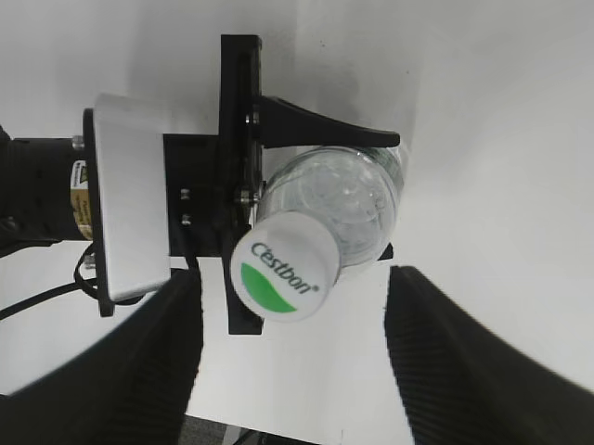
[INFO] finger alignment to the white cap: Left by 0.3 cm; up by 0.6 cm
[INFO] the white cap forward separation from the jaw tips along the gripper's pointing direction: 0.9 cm
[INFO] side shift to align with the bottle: Right by 1.4 cm
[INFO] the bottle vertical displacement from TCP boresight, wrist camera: Up by 0.2 cm
